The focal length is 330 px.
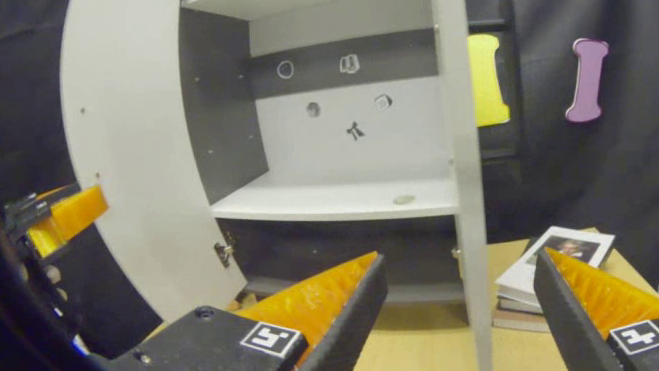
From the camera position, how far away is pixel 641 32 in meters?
0.207

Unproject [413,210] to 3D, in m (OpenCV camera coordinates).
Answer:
(0.049, 0.017, 0.186)

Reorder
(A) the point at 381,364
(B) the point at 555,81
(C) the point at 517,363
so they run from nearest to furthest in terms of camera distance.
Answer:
(C) the point at 517,363 < (A) the point at 381,364 < (B) the point at 555,81

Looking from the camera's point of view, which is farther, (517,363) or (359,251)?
(359,251)

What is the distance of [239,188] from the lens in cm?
30.0

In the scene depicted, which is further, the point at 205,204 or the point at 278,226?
the point at 278,226

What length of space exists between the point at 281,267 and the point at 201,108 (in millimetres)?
177

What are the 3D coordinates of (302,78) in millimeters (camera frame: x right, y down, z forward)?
(-31, -114, 297)

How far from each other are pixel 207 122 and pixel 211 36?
0.088 m

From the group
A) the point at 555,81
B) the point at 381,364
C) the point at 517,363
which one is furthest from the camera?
the point at 555,81

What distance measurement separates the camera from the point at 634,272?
19.8 centimetres

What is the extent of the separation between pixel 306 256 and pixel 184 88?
0.205 m

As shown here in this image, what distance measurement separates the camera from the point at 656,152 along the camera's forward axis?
25.8 centimetres

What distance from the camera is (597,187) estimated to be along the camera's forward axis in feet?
1.057

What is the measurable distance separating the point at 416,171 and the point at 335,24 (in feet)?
0.563

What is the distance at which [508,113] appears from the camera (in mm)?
325

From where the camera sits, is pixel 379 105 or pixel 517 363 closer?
pixel 517 363

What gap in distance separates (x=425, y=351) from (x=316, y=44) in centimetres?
32.9

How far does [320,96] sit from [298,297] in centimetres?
22.9

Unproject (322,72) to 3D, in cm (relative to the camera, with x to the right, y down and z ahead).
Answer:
(-1.2, -11.8, 28.6)

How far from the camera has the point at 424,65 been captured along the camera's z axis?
0.247 metres

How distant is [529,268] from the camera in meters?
0.230

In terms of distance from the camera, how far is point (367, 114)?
0.931 feet
